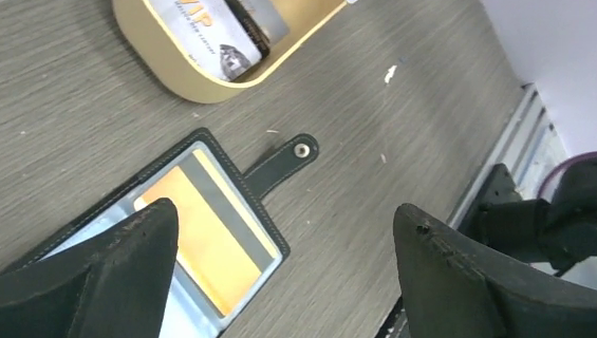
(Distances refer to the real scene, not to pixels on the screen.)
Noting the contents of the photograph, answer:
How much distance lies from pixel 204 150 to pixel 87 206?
0.07 m

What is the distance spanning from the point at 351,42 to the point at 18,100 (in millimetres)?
277

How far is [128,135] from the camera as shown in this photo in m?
0.26

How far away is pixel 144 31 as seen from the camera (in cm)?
24.3

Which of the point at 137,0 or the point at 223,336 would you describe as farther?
the point at 223,336

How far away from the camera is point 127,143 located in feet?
0.83

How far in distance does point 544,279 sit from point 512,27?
2.170 feet

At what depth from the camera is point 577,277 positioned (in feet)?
2.06

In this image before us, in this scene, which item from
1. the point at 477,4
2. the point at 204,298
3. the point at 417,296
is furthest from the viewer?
the point at 477,4

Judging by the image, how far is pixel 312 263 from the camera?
1.072ft

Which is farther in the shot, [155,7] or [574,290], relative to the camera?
[155,7]

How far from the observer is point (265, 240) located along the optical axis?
0.29 metres

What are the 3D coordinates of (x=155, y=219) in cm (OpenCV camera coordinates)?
(-4.0, 1.4, 12.6)

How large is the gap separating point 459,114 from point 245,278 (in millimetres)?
342

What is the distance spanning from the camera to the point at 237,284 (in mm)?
271

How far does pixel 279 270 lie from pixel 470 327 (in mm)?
228

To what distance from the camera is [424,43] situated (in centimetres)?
49.5

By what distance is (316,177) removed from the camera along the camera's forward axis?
1.137 feet

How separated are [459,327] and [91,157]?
0.21 m

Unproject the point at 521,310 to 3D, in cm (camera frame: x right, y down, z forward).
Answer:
(3.3, 2.1, 6.8)

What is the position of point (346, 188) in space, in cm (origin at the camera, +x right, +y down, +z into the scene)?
(3.8, 1.5, 36.6)

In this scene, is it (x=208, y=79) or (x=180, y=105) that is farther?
(x=180, y=105)

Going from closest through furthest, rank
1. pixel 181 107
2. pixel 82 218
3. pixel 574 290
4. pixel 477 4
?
1. pixel 574 290
2. pixel 82 218
3. pixel 181 107
4. pixel 477 4
